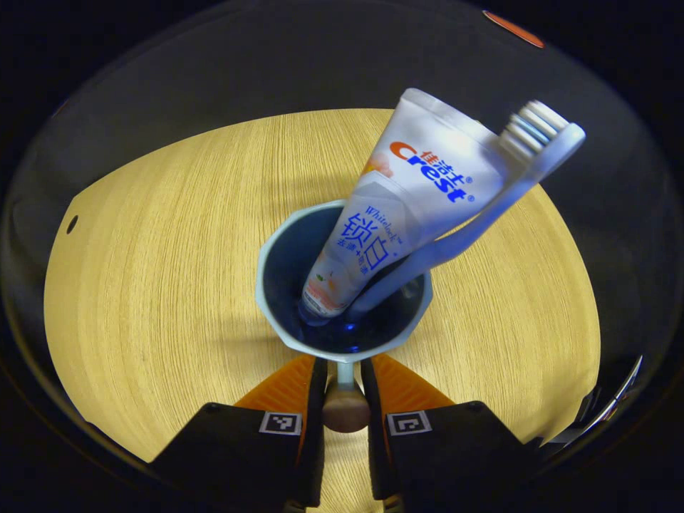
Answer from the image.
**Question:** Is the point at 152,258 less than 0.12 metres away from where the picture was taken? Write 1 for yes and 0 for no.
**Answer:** 0

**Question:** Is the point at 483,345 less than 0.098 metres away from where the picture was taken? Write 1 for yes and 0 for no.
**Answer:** 0

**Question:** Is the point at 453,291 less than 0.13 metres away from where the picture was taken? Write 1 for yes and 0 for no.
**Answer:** 0

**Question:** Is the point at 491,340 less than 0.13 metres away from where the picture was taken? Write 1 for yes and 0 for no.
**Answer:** 0

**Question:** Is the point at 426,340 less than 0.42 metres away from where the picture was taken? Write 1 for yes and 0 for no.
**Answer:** 1

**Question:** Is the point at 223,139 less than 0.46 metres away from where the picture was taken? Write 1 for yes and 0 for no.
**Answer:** 1

